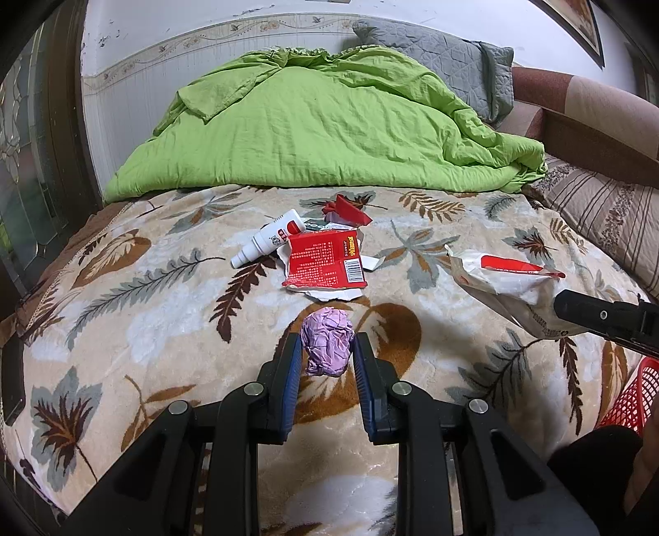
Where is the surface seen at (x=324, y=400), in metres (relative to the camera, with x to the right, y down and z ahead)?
(-0.003, 0.089, 0.165)

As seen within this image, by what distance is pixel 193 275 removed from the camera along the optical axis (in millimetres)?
275

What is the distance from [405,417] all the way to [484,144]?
0.782 metres

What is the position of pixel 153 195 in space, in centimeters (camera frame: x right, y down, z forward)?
(-43.4, -19.8, 49.8)

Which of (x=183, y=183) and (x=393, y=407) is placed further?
(x=183, y=183)

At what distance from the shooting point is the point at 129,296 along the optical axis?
245 mm

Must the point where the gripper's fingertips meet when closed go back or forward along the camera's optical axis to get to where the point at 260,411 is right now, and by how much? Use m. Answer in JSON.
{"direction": "back", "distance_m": 0.058}

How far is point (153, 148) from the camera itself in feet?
1.575

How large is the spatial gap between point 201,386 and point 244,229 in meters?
0.248

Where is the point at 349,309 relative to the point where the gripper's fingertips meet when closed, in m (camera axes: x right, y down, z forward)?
(0.021, -0.001, 0.113)

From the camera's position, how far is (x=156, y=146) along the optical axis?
1.573ft

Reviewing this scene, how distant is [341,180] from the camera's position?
1.708 feet

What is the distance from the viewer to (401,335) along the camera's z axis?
0.215 m

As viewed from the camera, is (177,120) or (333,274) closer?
(333,274)

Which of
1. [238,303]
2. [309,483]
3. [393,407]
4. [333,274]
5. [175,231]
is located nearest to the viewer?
[393,407]

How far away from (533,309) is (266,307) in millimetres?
228

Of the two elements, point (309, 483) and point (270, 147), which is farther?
point (270, 147)

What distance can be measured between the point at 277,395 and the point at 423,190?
55.7cm

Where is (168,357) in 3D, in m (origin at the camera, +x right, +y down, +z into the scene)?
(-0.140, 0.073, 0.182)

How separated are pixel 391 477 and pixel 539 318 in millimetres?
141

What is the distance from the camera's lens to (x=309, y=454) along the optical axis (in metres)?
0.133

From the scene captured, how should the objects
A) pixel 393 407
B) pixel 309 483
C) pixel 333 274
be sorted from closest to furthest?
pixel 393 407, pixel 309 483, pixel 333 274

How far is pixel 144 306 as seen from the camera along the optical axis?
0.232 metres

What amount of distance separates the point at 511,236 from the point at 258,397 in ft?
1.587

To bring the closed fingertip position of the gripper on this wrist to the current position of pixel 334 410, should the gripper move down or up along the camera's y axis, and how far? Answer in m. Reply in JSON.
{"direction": "down", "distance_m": 0.059}

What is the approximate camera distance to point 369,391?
0.080m

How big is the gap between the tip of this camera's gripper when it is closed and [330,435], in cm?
7.3
